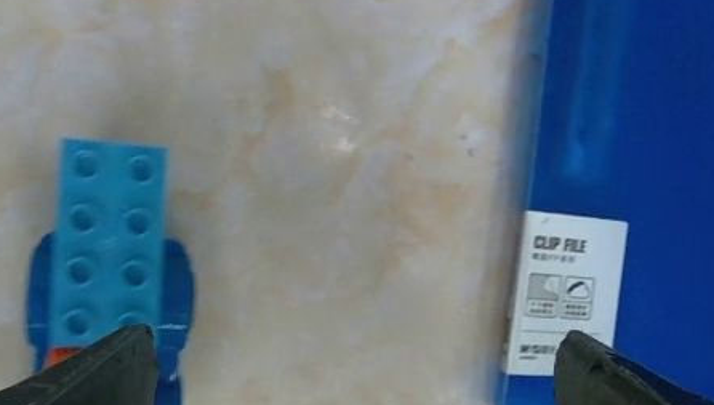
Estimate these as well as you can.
### Estimate depth: pixel (200, 276).
27.5 centimetres

### Give me the depth of pixel (561, 117).
30.1 centimetres

### What's the z-distance of pixel (4, 295) from the camera?
25.4 centimetres

### How far away does pixel (423, 74) sit from the point where this was shot?
29.9 centimetres

### Is the gap between the camera and pixel (74, 100) smaller than 40 centimetres?
yes

### Pixel (200, 276) to pixel (423, 74), how far?
12.5 centimetres

### Quick one: depth of pixel (421, 12)?
29.8 centimetres

### Not the pixel distance, the real one: how far is pixel (561, 117) from pixel (74, 100)?
19.7 centimetres

